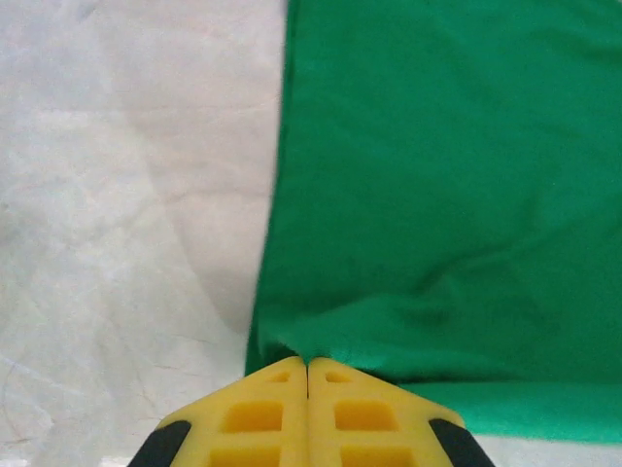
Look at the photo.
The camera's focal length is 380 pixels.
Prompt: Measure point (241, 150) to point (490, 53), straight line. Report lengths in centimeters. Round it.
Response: Around 19 centimeters, point to point.

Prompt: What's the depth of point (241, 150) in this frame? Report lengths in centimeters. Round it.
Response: Somewhere near 21 centimeters.

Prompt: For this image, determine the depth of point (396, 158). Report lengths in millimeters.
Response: Its depth is about 232 millimeters.

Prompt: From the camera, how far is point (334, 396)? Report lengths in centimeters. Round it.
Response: Around 7 centimeters.

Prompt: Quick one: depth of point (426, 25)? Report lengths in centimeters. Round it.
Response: It's 24 centimeters away.

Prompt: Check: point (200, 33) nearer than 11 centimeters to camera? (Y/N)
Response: N

